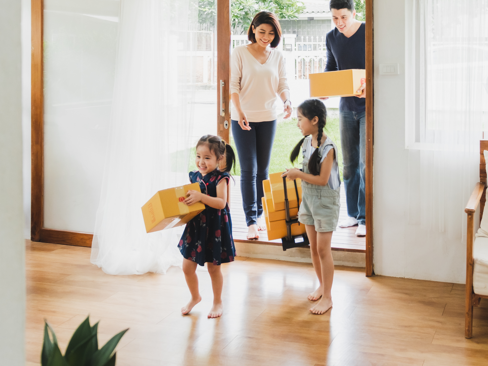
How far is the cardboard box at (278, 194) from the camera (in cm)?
347.3
